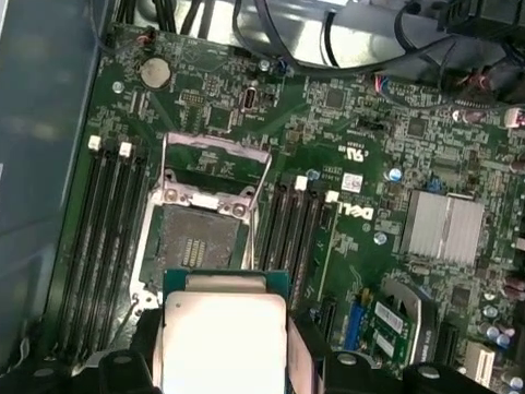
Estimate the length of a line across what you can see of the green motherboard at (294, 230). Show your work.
Real size ≈ 30.1 cm
Edges: (72, 186), (507, 273)
Size in the image = sqrt((507 - 72)^2 + (273 - 186)^2) = 444 px
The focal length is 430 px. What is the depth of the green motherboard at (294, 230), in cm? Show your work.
Distance from the camera = focal length * real size / size in the image = 430 * 30.1 / 444 = 29.2 cm
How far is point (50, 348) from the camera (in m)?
0.289
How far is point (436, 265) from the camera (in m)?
0.290
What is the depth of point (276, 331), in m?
0.149
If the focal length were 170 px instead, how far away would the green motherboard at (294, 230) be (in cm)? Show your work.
Distance from the camera = focal length * real size / size in the image = 170 * 30.1 / 444 = 11.5 cm
